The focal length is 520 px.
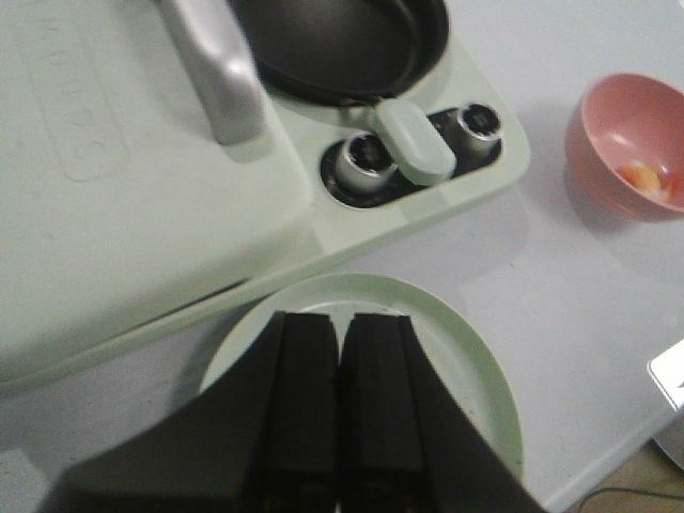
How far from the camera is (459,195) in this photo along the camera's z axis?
1.087 ft

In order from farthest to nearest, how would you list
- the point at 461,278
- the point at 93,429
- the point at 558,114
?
the point at 558,114 > the point at 461,278 > the point at 93,429

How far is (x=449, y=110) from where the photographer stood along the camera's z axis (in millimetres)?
361

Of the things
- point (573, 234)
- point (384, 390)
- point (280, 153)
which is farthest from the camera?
point (573, 234)

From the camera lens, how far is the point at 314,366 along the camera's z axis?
0.314 ft

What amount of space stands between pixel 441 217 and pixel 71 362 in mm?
220

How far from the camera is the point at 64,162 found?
0.733 ft

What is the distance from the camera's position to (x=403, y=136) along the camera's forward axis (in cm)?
28.9

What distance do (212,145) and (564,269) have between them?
288 millimetres

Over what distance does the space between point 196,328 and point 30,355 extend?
0.352 ft

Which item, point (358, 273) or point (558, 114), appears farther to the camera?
point (558, 114)

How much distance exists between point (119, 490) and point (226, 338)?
257mm

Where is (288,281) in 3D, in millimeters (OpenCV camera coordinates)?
(-31, 28, 296)

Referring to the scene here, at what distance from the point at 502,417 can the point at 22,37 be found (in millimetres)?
324

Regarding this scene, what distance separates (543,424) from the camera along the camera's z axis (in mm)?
336

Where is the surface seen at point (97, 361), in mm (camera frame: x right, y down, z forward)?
(-116, 61, 251)

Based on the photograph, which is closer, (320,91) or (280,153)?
(280,153)

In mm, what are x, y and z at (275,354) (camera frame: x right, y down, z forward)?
(-12, 22, 96)

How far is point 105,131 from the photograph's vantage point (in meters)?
0.231

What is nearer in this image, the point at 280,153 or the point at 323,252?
the point at 280,153

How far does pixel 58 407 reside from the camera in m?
0.275

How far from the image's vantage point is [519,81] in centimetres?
49.0

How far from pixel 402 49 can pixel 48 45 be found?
227 mm
